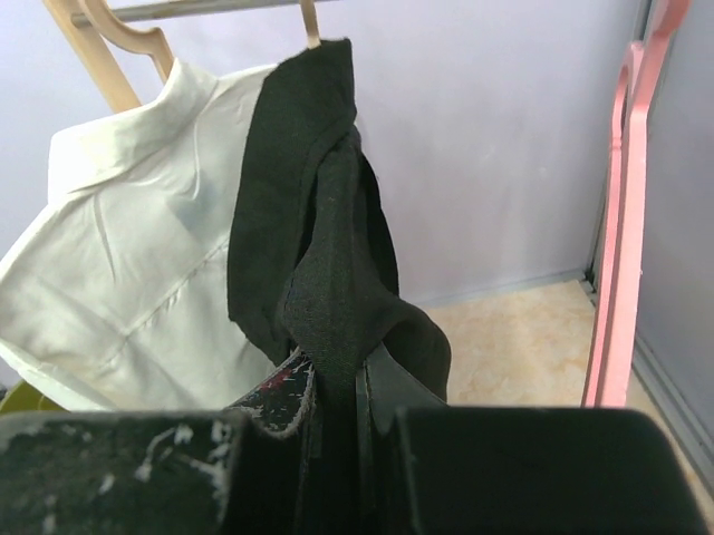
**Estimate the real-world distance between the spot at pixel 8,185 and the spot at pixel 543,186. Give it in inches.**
about 31 in

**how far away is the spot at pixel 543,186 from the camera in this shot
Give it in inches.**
about 26 in

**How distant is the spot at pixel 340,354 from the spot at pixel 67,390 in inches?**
about 12 in

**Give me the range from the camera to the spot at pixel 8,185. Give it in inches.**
about 24 in

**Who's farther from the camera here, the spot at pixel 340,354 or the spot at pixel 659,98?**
the spot at pixel 659,98

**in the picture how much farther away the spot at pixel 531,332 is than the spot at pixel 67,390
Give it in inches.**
about 15 in

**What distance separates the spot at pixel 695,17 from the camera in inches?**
about 19 in

